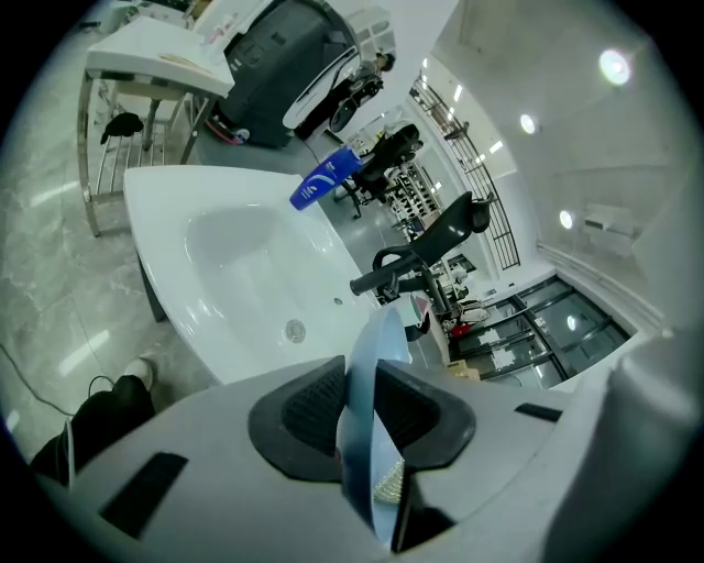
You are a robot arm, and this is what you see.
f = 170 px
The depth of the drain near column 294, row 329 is 15 inches.
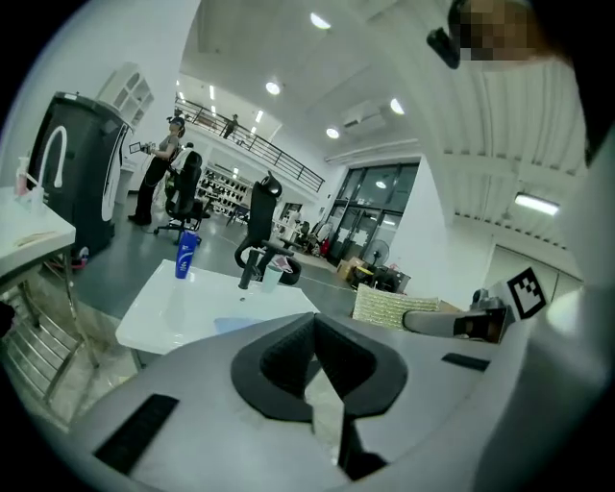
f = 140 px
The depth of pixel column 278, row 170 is 212 inches.
